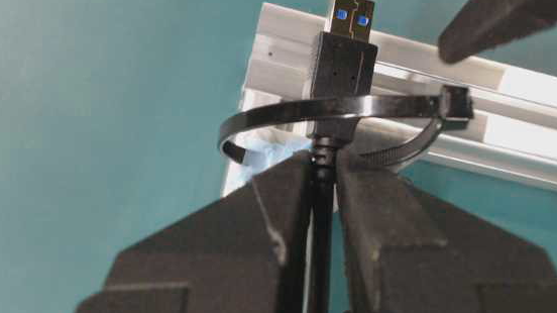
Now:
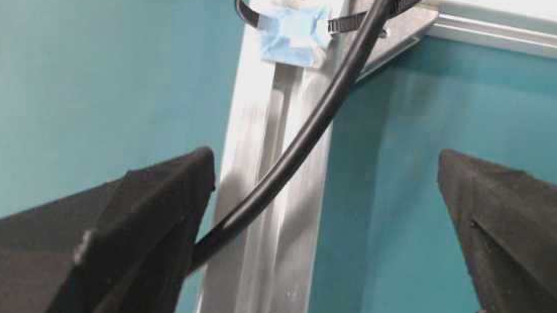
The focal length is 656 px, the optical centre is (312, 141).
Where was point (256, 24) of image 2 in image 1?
[241, 161]
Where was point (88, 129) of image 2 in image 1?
[59, 245]
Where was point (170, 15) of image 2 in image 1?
[152, 126]
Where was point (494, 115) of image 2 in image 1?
hidden
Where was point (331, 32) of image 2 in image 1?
hidden
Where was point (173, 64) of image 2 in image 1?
[152, 177]
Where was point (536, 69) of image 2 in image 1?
[521, 197]
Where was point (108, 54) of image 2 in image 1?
[86, 164]
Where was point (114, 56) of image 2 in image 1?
[92, 166]
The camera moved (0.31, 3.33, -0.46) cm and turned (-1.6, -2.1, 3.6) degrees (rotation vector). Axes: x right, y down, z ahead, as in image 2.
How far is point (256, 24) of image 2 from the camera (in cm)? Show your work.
Match in image 1: (241, 161)
Lens distortion: small
With the camera's turn undone = (241, 161) rotated by (1.6, 2.1, -3.6) degrees = (266, 146)
Disparity in y = 146 - 24 = 122 px
Pixels from centre = 146 - 141 = 5 px
Depth = (focal length * move down - pixels from centre * move ahead) / disparity = (656 * 3.33 - 5 * (-0.46)) / 122 = (2184.48 - (-2.3)) / 122 = 2186.78 / 122 = 17.9 cm
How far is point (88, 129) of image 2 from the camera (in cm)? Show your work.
Match in image 1: (59, 245)
Lens distortion: small
With the camera's turn undone = (59, 245) rotated by (1.6, 2.1, -3.6) degrees = (94, 240)
Disparity in y = 240 - 129 = 111 px
Pixels from centre = 240 - 141 = 99 px
Depth = (focal length * move down - pixels from centre * move ahead) / disparity = (656 * 3.33 - 99 * (-0.46)) / 111 = (2184.48 - (-45.54)) / 111 = 2230.02 / 111 = 20.1 cm
